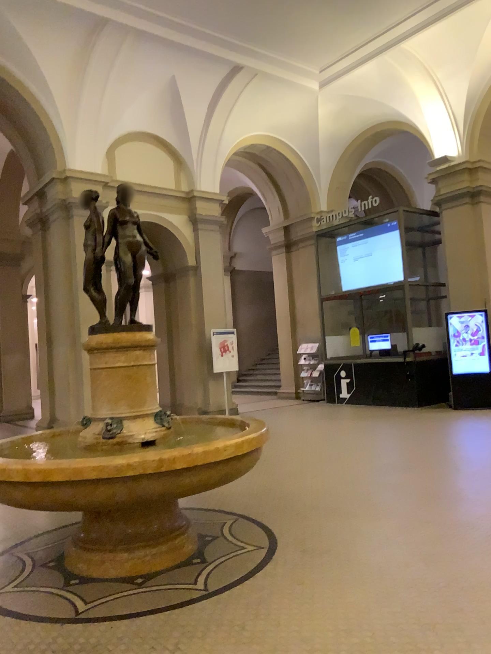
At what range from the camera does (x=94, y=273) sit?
3.75 m

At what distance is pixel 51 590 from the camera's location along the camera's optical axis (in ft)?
10.3

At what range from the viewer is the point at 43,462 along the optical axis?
9.47 feet

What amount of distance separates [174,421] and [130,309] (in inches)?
36.4

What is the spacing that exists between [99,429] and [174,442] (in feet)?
1.76

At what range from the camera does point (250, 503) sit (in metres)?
4.49

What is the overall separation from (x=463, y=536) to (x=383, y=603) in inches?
43.3

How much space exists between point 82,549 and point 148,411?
0.95 meters

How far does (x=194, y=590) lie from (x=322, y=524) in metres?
1.26

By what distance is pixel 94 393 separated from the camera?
3590 millimetres

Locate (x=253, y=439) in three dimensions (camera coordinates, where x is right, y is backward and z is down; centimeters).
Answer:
(6, -341, 75)

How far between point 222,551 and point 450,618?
1504 millimetres

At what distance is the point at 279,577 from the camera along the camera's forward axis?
309cm

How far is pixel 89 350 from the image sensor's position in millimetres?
3607

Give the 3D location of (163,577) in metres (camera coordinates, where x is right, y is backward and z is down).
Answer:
(-0.48, -3.22, 1.53)

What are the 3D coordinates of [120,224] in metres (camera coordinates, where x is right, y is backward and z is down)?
(-0.86, -3.74, -0.66)

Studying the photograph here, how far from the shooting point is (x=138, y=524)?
3514 mm

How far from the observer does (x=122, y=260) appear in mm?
3730
